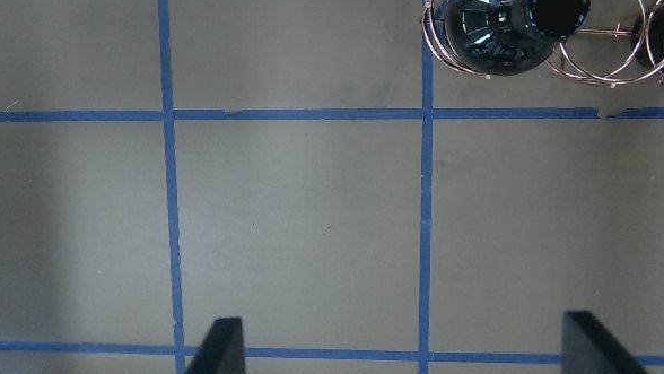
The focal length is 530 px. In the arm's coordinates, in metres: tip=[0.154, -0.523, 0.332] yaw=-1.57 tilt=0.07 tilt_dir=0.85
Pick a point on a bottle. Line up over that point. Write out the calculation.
Bottle: at (512, 9)
Going straight down, the gripper lands at: (394, 171)
Offset right in the image ≈ 0.059 m
Offset up in the image ≈ 0.112 m
Image right, in the arm's axes = (cos(yaw), sin(yaw)) = (cos(-1.57), sin(-1.57)) = (0.001, -1.000)
Image up, in the arm's axes = (-sin(yaw), cos(yaw)) = (1.000, 0.001)
Move = offset right × image right + offset up × image up = 0.059 × (0.001, -1.000) + 0.112 × (1.000, 0.001) = (0.112, -0.059) m
Goal = tip + move = (0.154, -0.523) + (0.112, -0.059) = (0.266, -0.582) m
Length of the move = √(0.112² + (-0.059)²) = 0.127 m
Lined up before moving (within 0.02 m)? 0.127 ≥ 0.02, so no
